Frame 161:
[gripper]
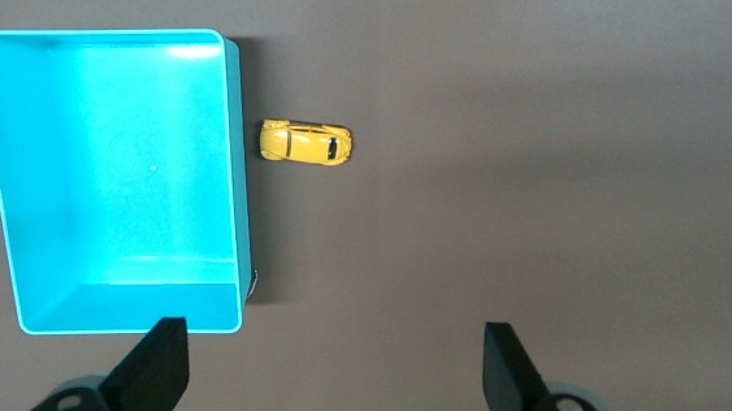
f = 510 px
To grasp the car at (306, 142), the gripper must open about 44mm.
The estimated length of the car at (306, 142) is 110mm.
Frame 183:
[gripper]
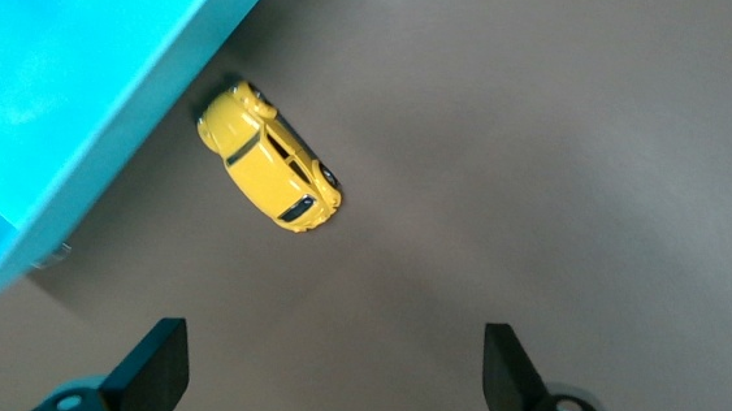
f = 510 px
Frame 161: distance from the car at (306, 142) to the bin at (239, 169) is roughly 81mm
